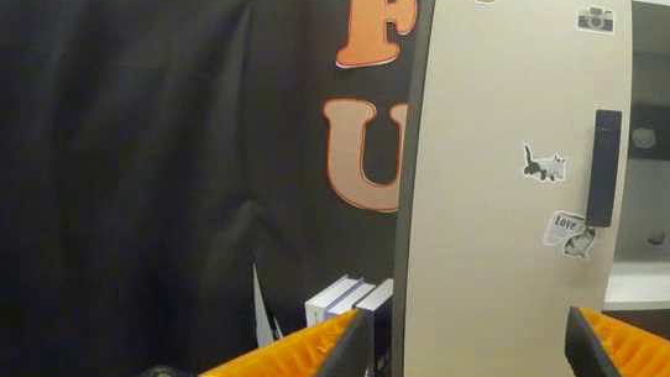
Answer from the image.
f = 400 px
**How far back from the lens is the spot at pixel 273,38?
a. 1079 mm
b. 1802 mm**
a

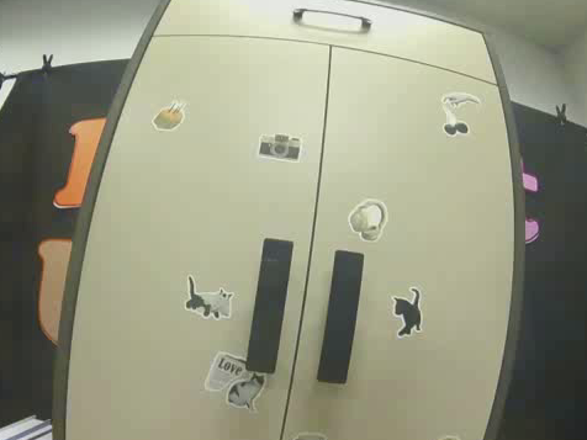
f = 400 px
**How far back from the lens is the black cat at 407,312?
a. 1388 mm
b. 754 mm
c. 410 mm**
c

